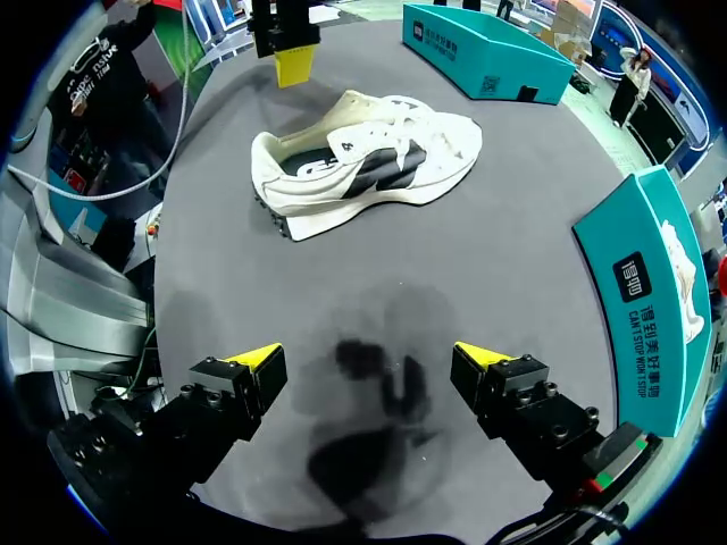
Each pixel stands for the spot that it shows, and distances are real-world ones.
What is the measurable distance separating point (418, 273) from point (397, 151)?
0.422 ft

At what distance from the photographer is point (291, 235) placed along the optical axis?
266 mm

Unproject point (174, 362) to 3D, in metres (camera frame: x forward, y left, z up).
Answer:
(0.224, 0.263, -0.137)

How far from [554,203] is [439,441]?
0.353 m

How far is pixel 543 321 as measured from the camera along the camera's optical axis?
223 millimetres

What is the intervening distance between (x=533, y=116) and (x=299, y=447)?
674mm

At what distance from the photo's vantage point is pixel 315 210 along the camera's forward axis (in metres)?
0.249

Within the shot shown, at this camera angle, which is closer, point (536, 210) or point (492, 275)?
point (492, 275)

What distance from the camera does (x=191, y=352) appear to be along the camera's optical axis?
0.754 ft

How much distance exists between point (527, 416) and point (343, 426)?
203 millimetres

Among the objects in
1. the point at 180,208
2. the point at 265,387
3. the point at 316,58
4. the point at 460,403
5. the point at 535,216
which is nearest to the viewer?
the point at 265,387

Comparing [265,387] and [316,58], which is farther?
[316,58]

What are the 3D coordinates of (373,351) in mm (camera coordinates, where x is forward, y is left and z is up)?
(228, -4, -89)

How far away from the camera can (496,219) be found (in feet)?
0.886

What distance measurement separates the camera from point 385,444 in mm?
192

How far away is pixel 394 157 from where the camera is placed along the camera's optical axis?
0.226m

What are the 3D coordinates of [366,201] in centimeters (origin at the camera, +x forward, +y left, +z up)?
(26.6, 0.3, 6.7)

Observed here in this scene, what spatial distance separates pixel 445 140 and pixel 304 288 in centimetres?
23.2

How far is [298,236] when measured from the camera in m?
0.268

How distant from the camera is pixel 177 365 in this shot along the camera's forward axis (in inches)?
8.79

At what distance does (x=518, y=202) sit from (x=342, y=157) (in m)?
0.240

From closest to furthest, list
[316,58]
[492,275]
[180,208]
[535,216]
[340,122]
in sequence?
[340,122]
[492,275]
[535,216]
[180,208]
[316,58]

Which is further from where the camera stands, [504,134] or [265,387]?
[504,134]
